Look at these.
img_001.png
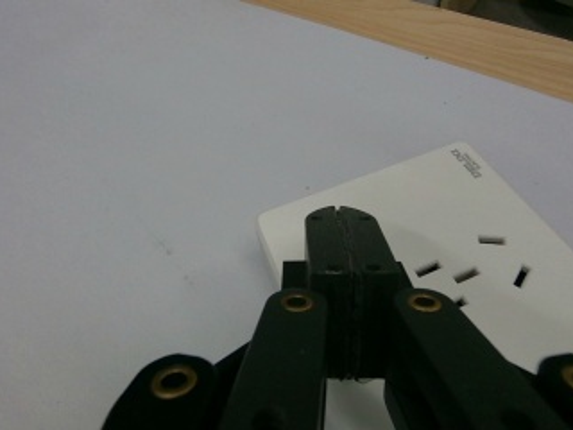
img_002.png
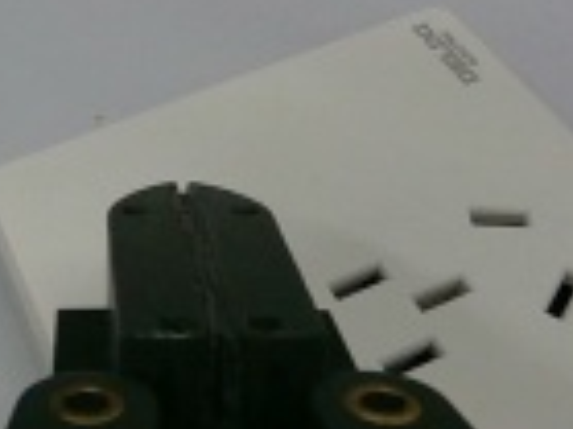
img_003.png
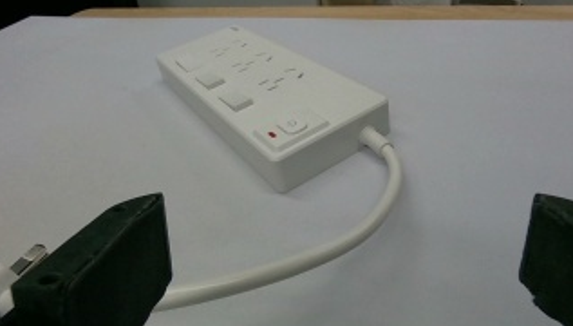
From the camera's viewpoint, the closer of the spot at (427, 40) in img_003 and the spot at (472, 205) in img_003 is the spot at (472, 205) in img_003.
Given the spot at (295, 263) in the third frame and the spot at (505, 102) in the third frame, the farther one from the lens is the spot at (505, 102) in the third frame.
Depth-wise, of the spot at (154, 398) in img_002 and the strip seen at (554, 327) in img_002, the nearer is the spot at (154, 398) in img_002.
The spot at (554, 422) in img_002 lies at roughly 11.6 centimetres from the camera.
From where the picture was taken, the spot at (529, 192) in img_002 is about 13.7 centimetres away.
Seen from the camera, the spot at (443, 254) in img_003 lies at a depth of 17.4 centimetres.
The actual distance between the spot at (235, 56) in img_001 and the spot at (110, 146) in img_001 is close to 9.3 centimetres.
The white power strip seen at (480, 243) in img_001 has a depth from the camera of 12.0 centimetres.
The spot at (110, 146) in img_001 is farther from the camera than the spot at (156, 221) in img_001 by 3.3 centimetres.
